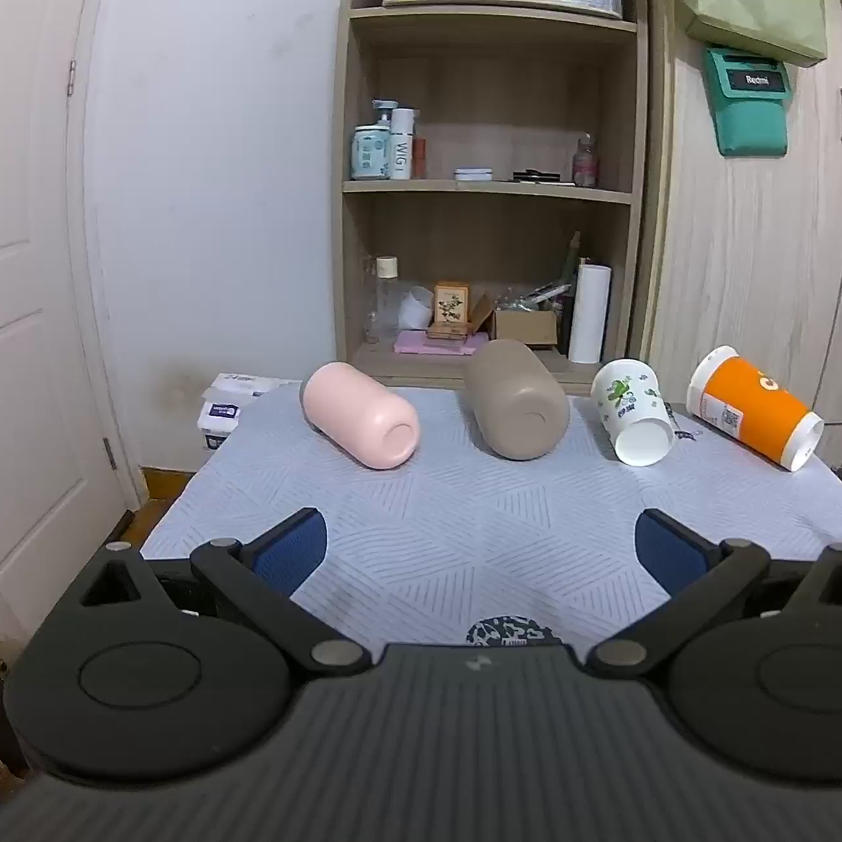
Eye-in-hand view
farthest of the wardrobe and the pink bottle at pixel (356, 410)	the wardrobe
the pink bottle at pixel (356, 410) width (real)	5.8 cm
the beige bottle at pixel (518, 401) aperture needed	7.1 cm
farther from viewpoint the white roll at pixel (593, 279) vs the orange paper cup	the white roll
estimated 3D distance, the white roll at pixel (593, 279) to the wardrobe at pixel (777, 264)	32.8 cm
